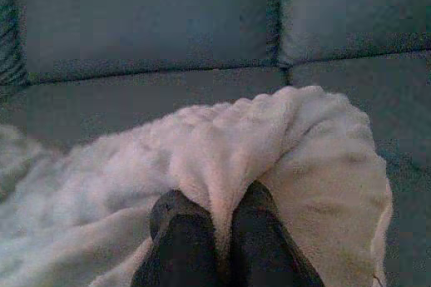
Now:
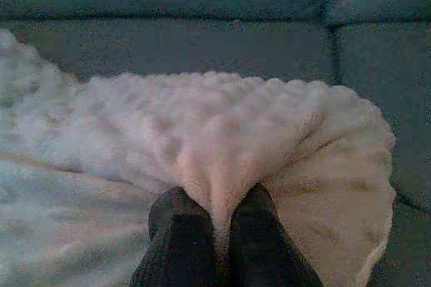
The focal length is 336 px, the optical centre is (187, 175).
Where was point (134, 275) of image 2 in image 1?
on the gripper
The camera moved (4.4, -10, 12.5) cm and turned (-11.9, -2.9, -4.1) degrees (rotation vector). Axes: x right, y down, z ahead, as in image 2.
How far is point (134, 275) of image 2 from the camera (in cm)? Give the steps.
In image 1: it moves with the camera, so can't triangulate
Depth by eye: about 6.8 cm
